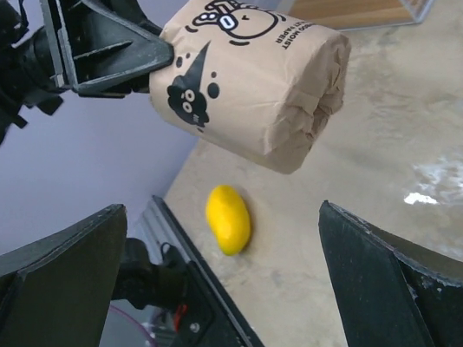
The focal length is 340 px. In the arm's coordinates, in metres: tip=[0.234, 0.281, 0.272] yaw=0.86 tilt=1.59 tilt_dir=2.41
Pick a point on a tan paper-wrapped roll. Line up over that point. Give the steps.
Tan paper-wrapped roll: at (253, 83)
Where the gripper would land: (456, 328)
Error right in the picture ~ 0.018 m, ignoring height (the point only appears left of the landing spot because of the viewpoint)
Error up in the picture ~ 0.084 m
Picture right, in the arm's axes = (cos(yaw), sin(yaw)) = (cos(0.86), sin(0.86)) = (0.652, 0.758)
Picture up, in the arm's axes = (-sin(yaw), cos(yaw)) = (-0.758, 0.652)
Move = error right * picture right + error up * picture up = 0.018 * (0.652, 0.758) + 0.084 * (-0.758, 0.652) = (-0.052, 0.068) m
Target = tip + move = (0.234, 0.281) + (-0.052, 0.068) = (0.182, 0.349) m
Distance to move = sqrt((-0.052)**2 + 0.068**2) = 0.086 m
Lined up already (within 0.02 m)? 0.086 >= 0.02, so no
